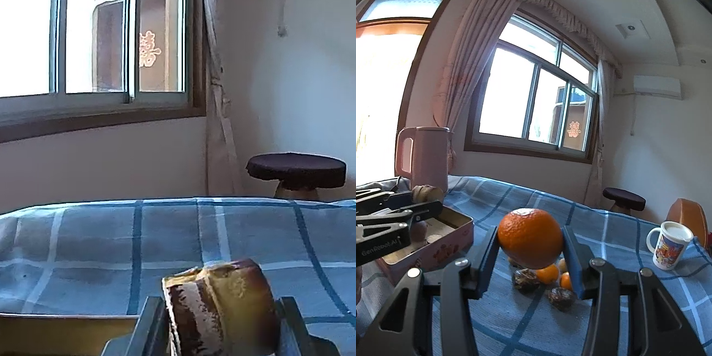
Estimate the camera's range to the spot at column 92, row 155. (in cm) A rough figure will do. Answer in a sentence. Its depth is about 163 cm.
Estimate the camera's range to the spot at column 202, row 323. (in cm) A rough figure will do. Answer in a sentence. The spot at column 202, row 323 sits about 10 cm away.
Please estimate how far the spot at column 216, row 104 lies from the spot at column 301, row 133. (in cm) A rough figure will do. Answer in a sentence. The distance is about 64 cm.
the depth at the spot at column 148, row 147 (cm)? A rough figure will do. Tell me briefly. Roughly 203 cm.
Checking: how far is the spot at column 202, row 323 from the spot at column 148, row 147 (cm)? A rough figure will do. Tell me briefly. About 195 cm apart.
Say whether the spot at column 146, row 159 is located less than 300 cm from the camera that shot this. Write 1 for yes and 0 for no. 1
